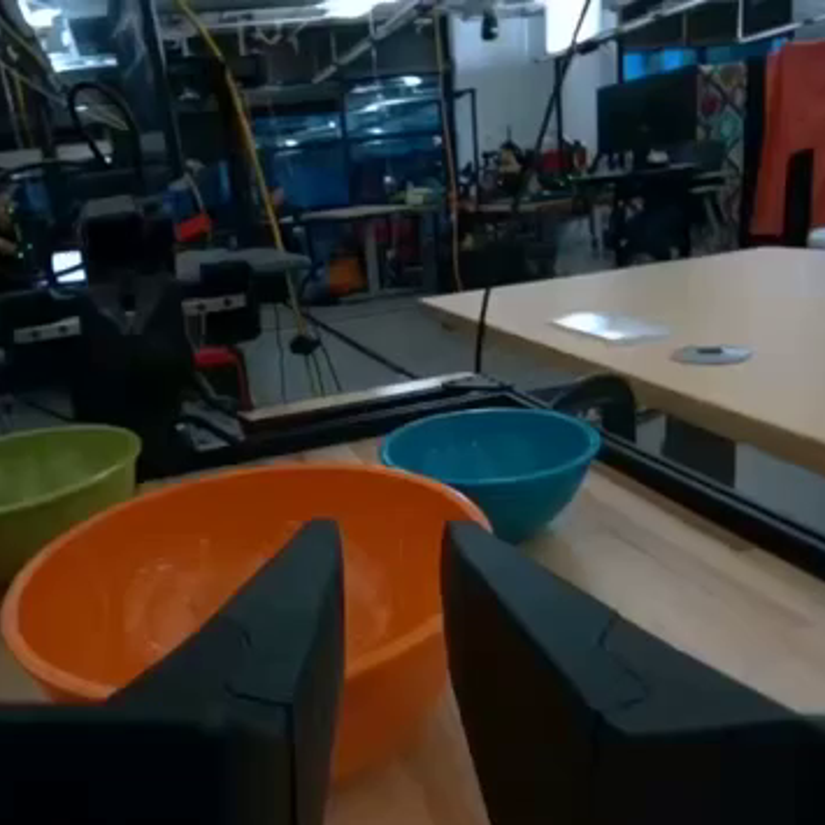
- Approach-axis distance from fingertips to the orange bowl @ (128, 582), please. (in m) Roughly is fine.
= 0.26
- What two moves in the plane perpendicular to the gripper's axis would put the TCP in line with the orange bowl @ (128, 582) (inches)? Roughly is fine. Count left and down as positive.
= +4, +7
